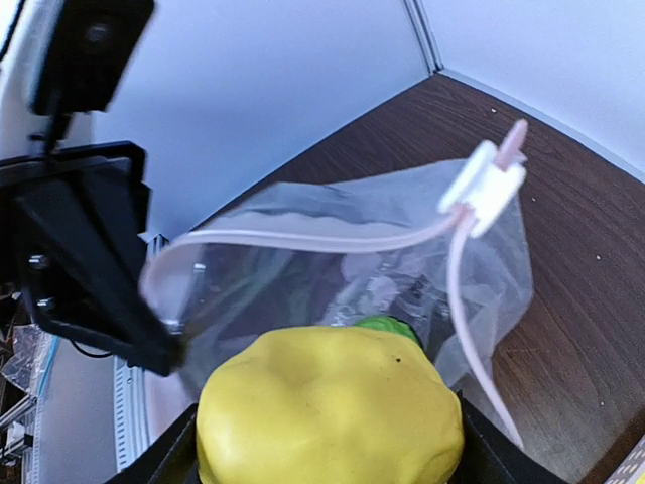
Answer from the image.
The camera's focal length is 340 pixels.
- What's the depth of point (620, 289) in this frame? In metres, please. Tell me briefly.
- The distance from the camera to point (620, 289) is 0.25 m.
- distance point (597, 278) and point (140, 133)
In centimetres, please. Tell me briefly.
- The straight-line distance between point (597, 278) and point (140, 133) is 73 cm.
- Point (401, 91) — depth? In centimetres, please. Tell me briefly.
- Point (401, 91) sits 64 cm from the camera.
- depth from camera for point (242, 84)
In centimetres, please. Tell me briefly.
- In camera coordinates, point (242, 84) has a depth of 57 cm.
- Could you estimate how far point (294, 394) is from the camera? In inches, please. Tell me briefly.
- The distance between the lens and point (294, 394) is 3 in.
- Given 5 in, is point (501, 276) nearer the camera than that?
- no
